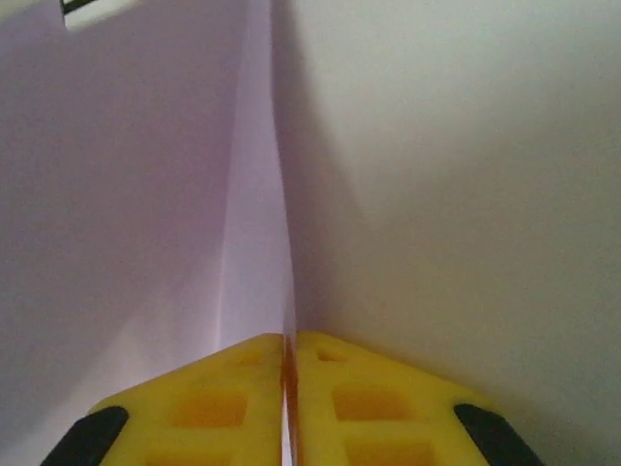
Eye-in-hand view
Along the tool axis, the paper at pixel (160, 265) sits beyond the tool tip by 2.8 cm.
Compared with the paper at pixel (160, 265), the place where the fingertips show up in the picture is lower.
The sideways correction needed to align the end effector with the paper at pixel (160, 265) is 3.1 cm to the left.
